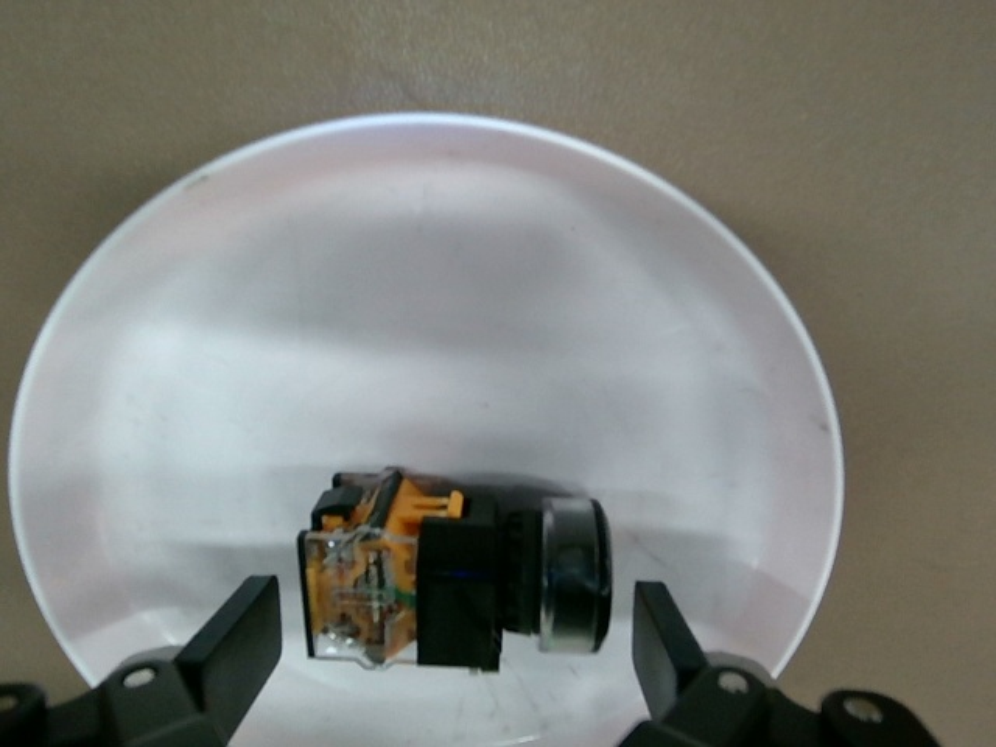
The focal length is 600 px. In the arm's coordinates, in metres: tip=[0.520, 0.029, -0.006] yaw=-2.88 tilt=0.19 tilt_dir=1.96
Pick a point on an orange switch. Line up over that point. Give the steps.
Orange switch: pixel (448, 584)
Spot straight below the gripper: (462, 595)
Error right in the image ≈ 0.000 m
Error up in the image ≈ 0.026 m
Image right, in the arm's axes = (cos(yaw), sin(yaw)) = (cos(-2.88), sin(-2.88)) = (-0.966, -0.259)
Image up, in the arm's axes = (-sin(yaw), cos(yaw)) = (0.259, -0.966)
Move = error right * image right + error up * image up = 0.000 * (-0.966, -0.259) + 0.026 * (0.259, -0.966) = (0.007, -0.025) m
Target = tip + move = (0.520, 0.029) + (0.007, -0.025) = (0.527, 0.004) m
Length of the move = sqrt(0.007^2 + (-0.025)^2) = 0.026 m
Lined up already (within 0.02 m)? 0.026 >= 0.02, so no
